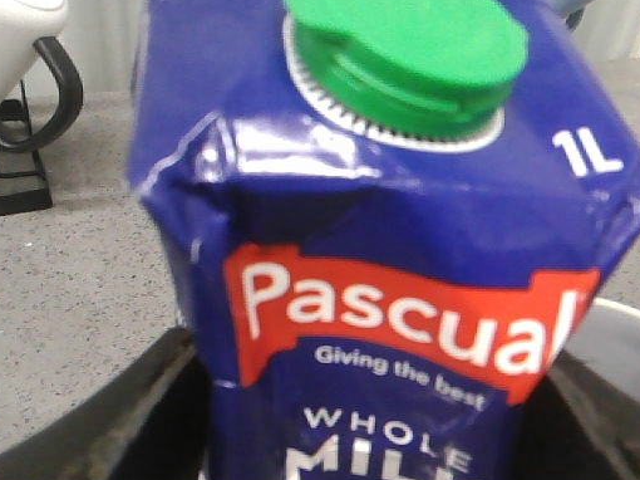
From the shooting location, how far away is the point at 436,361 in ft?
0.28

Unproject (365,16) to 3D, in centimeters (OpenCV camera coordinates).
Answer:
(0.6, -2.7, 7.4)

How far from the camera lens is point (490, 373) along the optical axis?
8.6 centimetres

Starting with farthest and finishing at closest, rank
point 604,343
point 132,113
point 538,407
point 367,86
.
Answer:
1. point 132,113
2. point 604,343
3. point 538,407
4. point 367,86

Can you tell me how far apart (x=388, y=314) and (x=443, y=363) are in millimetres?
11

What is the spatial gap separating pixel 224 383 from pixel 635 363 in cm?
15.5

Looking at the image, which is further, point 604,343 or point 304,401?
point 604,343

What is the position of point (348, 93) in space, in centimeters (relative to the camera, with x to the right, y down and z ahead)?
(0.3, -1.8, 7.5)

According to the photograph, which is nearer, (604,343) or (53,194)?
(604,343)

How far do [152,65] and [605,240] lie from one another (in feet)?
0.20

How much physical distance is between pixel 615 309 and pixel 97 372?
0.21 m

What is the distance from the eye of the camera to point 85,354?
0.923 ft

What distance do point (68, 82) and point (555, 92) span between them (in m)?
0.30

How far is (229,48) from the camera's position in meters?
0.08

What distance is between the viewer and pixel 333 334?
0.09 metres

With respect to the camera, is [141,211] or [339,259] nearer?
[339,259]

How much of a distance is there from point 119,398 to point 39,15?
0.880ft

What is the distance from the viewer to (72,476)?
0.222 feet

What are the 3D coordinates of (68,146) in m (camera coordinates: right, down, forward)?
(-0.167, -0.062, 0.420)

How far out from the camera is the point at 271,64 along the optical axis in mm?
79

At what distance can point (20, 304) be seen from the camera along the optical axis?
0.988 ft

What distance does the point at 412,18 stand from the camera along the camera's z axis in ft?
0.25

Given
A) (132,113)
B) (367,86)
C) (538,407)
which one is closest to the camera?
(367,86)
